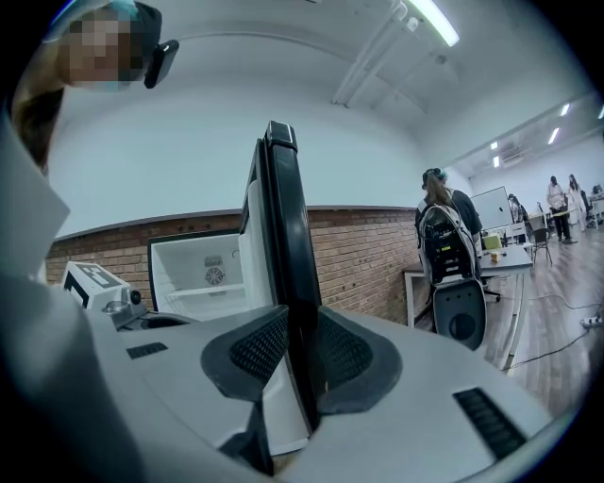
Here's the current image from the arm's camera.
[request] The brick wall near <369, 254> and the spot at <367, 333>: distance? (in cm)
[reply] 129.9 cm.
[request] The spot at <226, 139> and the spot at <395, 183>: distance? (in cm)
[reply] 167.3 cm.
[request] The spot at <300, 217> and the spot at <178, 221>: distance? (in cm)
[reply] 107.2 cm.
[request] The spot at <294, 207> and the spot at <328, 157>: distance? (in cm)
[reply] 120.8 cm.
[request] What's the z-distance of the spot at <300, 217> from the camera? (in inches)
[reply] 4.7 in.
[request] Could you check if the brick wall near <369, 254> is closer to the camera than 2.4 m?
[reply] Yes.
